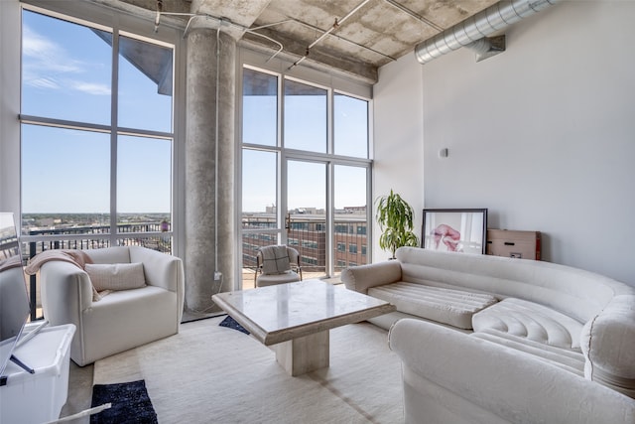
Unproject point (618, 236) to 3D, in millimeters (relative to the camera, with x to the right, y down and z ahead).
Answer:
(2999, 247, 3061)

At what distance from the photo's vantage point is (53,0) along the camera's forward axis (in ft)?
10.8

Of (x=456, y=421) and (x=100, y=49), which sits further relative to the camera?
(x=100, y=49)

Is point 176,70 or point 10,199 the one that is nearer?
point 10,199

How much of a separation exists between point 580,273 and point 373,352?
1742 millimetres

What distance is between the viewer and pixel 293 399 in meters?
1.97

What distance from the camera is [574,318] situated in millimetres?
2285

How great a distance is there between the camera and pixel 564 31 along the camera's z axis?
136 inches

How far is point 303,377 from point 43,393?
146 cm

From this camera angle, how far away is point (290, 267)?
13.9 ft

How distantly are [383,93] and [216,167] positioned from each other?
3.45 m

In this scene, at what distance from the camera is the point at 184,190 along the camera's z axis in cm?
398

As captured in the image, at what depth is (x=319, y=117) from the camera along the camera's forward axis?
5.37 meters

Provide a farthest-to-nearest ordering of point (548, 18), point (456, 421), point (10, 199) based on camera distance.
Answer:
point (548, 18) → point (10, 199) → point (456, 421)

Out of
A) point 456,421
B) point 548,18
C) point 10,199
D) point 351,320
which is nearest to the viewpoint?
point 456,421

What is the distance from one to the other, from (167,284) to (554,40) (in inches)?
196

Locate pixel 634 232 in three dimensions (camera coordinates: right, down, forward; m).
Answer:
(3.05, 0.20, 2.96)

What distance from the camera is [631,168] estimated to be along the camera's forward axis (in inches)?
117

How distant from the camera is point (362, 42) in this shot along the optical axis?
4.81 m

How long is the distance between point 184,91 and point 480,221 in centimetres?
426

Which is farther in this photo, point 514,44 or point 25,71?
point 514,44

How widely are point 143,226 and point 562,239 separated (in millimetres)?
4947

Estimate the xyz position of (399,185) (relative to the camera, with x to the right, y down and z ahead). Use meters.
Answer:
(1.42, -0.46, 5.33)
